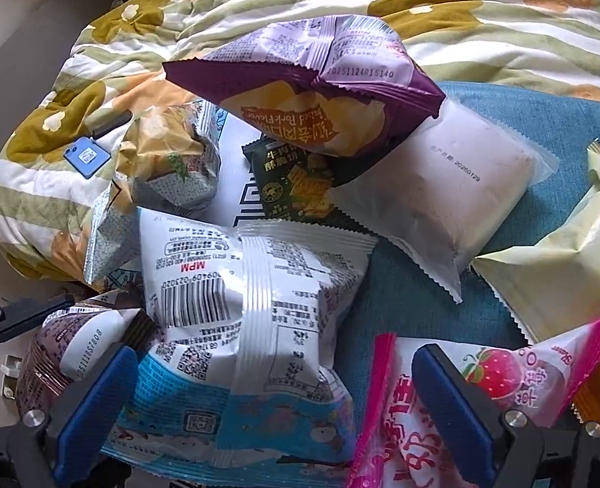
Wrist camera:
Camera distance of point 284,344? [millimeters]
96
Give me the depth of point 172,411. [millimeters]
93
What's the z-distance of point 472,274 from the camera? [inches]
5.7
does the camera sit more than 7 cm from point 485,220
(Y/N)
Y.
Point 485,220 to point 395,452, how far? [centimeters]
10.0
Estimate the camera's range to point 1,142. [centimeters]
67.5
